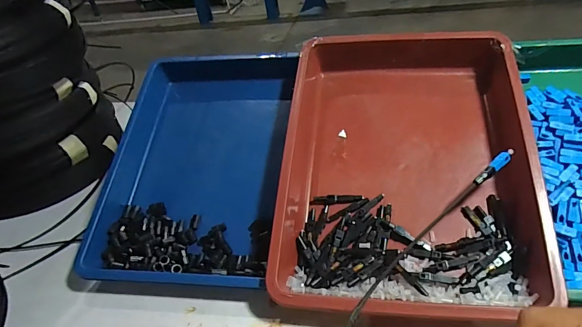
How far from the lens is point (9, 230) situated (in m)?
0.511

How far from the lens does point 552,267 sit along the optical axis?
309 mm

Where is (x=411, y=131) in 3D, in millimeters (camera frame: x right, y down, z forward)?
(155, -41, 463)

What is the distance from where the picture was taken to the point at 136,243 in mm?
445

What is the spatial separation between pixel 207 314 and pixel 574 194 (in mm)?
403

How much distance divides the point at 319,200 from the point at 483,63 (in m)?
0.277

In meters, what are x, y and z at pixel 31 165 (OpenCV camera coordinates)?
(-0.346, 0.003, 0.526)

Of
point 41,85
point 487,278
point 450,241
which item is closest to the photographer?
point 487,278

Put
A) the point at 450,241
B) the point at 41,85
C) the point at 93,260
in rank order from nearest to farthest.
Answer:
the point at 450,241 < the point at 93,260 < the point at 41,85

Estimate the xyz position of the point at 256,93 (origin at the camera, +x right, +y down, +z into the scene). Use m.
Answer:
(-0.047, -0.101, 0.538)

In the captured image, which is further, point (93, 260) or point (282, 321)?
point (93, 260)

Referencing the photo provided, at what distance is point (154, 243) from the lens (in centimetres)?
43.9

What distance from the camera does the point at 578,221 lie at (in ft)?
1.154

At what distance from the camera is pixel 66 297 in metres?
0.433

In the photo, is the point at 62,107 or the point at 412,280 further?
the point at 62,107

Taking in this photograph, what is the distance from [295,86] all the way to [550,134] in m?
0.308

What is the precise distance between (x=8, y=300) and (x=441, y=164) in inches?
20.14

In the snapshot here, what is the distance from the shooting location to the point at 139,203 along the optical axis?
485 mm

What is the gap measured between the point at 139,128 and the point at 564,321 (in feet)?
1.636

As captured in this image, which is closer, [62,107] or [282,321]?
[282,321]

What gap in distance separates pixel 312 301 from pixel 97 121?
1.482 feet

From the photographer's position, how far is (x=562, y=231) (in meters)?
0.346

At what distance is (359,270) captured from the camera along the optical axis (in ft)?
1.215
